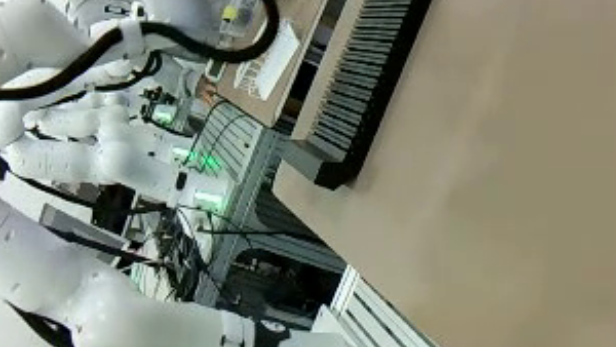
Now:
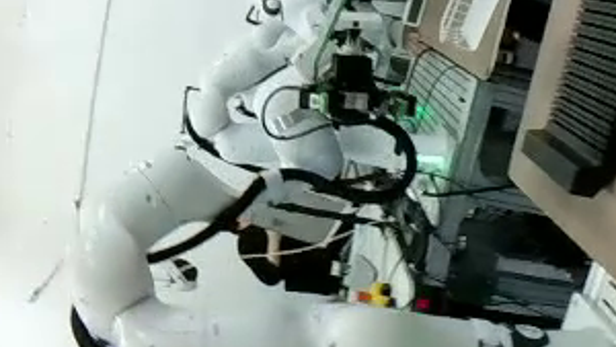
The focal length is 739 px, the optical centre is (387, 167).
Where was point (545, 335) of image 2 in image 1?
[287, 330]
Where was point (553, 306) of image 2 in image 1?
out of view
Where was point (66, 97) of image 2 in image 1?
out of view
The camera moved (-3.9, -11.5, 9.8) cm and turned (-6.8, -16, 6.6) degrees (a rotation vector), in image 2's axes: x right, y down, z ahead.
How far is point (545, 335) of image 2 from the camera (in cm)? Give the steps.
Match in image 1: (287, 330)
Lens distortion: small
With the camera's turn undone = (287, 330) rotated by (6.8, 16, -6.6) degrees = (509, 238)
Parallax in y = 238 - 335 = -97 px
Pixels from centre = 238 - 167 = 71 px
Depth = (focal length * move down - pixels from centre * move ahead) / parallax = (739 * (-11.5) - 71 * 9.8) / (-97) = (-8498.5 - 695.8) / (-97) = -9194.3 / (-97) = 94.8 cm
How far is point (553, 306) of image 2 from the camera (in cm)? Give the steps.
Match in image 1: out of view, so can't triangulate
Estimated depth ≈ 245.6 cm
